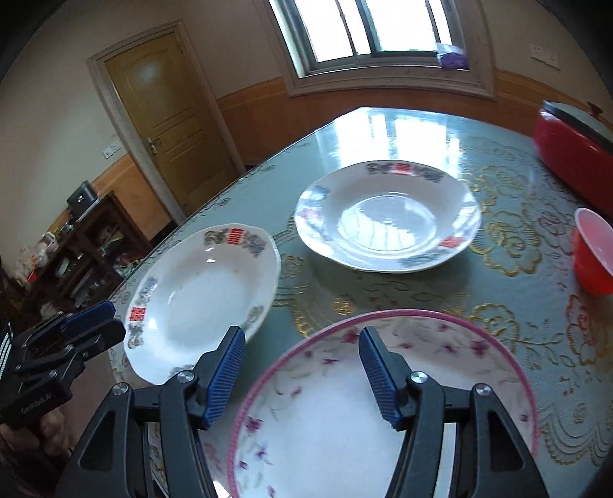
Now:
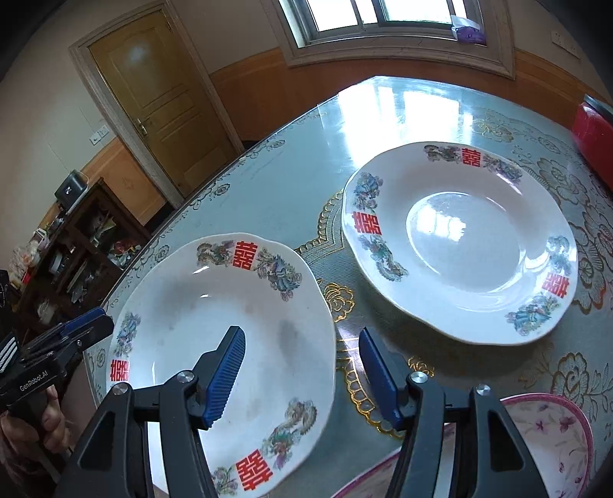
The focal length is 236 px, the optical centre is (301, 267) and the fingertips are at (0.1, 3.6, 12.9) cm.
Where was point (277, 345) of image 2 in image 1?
[249, 287]
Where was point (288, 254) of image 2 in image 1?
[262, 234]
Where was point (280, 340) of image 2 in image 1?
[251, 284]
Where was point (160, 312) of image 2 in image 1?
[174, 276]
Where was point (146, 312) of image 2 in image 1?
[163, 276]
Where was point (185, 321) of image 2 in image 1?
[192, 283]
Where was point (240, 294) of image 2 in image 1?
[230, 261]
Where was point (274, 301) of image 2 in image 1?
[250, 260]
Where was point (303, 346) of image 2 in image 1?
[264, 289]
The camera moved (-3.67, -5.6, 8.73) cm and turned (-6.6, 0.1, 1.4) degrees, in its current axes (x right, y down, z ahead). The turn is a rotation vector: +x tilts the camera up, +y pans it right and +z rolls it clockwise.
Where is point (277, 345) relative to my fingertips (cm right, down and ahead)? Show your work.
Same point in image 1: (249, 287)
Lens distortion: small
With the camera's turn undone = (249, 287) rotated by (6.6, -0.1, -1.4) degrees = (249, 261)
Parallax in y = 261 - 345 = -84 px
Pixels from centre = 261 - 267 = -6 px
Depth = (focal length · move down - pixels from centre · move ahead) / parallax = (236 · (-5.6) - (-6) · 8.73) / (-84) = (-1321.6 - (-52.38)) / (-84) = -1269.22 / (-84) = 15.1 cm
Right of the camera ≈ -1.6 cm
Down from the camera ≈ 5.2 cm
Offset = (right, down, depth) - fingertips = (-1.6, 5.2, 15.1) - (0.1, 3.6, 12.9) = (-1.7, 1.6, 2.2) cm
Would the fingertips close on that exact spot? no
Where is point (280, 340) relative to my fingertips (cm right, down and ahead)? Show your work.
Same point in image 1: (251, 284)
Lens distortion: small
With the camera's turn undone = (251, 284) rotated by (6.6, -0.1, -1.4) degrees = (251, 258)
Parallax in y = 258 - 340 = -82 px
Pixels from centre = 258 - 267 = -9 px
Depth = (focal length · move down - pixels from centre · move ahead) / parallax = (236 · (-5.6) - (-9) · 8.73) / (-82) = (-1321.6 - (-78.57)) / (-82) = -1243.03 / (-82) = 15.2 cm
Right of the camera ≈ -1.4 cm
Down from the camera ≈ 4.9 cm
Offset = (right, down, depth) - fingertips = (-1.4, 4.9, 15.2) - (0.1, 3.6, 12.9) = (-1.5, 1.3, 2.3) cm
Would the fingertips close on that exact spot? no
